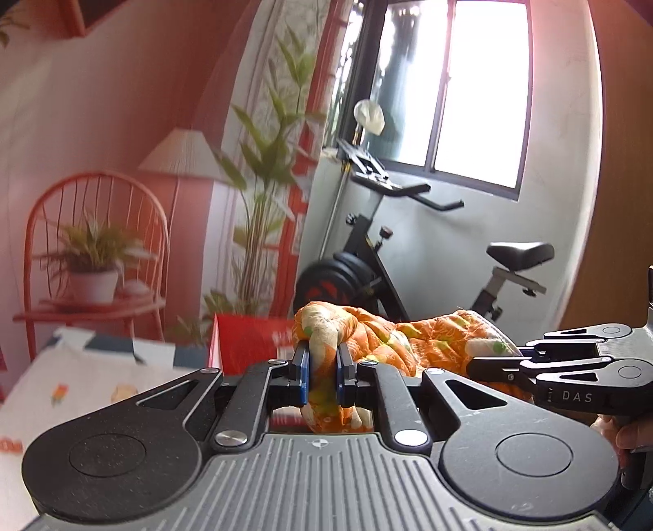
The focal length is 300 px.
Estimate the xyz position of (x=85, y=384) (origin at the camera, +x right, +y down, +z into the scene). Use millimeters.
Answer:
(-381, 176, 360)

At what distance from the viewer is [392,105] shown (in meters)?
1.58

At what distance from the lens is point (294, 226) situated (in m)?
1.06

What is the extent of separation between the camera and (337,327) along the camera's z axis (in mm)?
153

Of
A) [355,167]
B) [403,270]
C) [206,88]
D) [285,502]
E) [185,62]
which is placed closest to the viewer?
[285,502]

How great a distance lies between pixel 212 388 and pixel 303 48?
1.08m

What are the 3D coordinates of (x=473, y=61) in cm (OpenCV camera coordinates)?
(82.4, -116.0, 119.6)

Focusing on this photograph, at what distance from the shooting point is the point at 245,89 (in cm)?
74.6

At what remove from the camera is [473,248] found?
1.19m

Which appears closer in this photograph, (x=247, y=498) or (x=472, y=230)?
(x=247, y=498)

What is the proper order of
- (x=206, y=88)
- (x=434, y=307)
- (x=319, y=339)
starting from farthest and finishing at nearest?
(x=434, y=307) > (x=206, y=88) > (x=319, y=339)

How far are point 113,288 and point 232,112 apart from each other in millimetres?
580

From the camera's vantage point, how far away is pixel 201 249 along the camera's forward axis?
0.84 meters

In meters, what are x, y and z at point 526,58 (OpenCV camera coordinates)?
(1.038, -1.098, 0.975)

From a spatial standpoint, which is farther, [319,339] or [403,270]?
[403,270]

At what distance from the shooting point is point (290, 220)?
3.423 feet

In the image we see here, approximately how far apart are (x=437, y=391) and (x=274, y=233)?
0.97 m

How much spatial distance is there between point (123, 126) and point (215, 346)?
1.918 ft

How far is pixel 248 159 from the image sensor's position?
84.4cm

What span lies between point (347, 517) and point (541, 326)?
1.34 metres

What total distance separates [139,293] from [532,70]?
1.82 m

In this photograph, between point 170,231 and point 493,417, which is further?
point 170,231

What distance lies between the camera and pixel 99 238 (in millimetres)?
607
